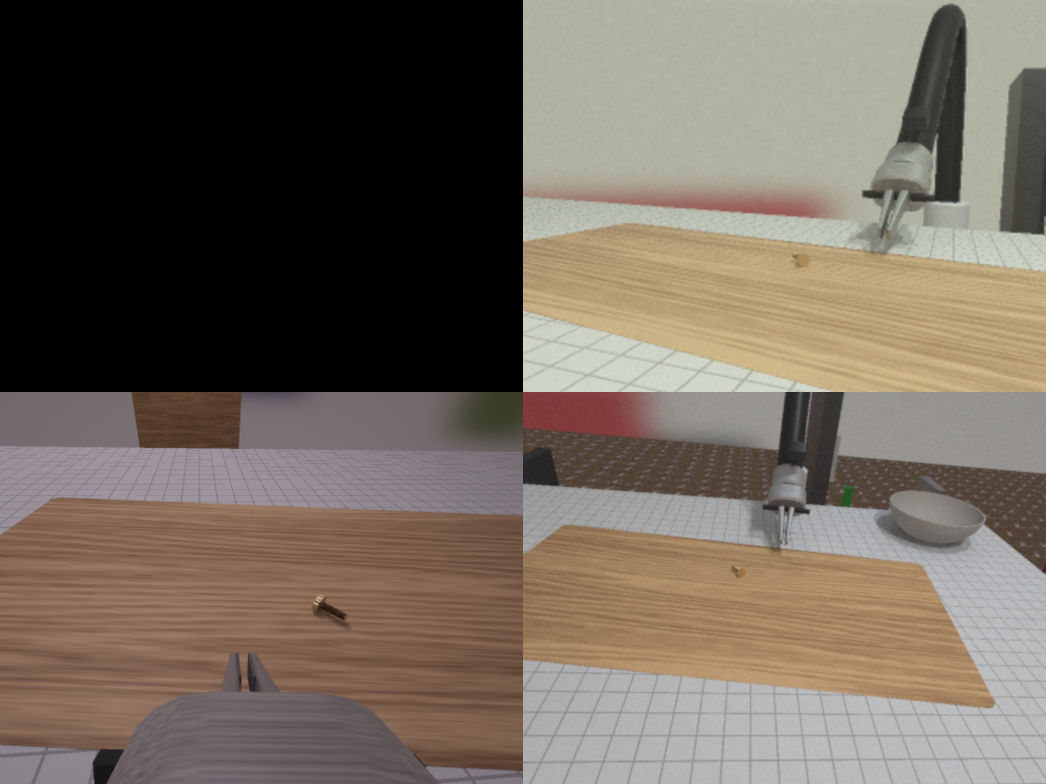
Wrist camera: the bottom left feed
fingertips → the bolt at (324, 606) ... 10.2 cm.
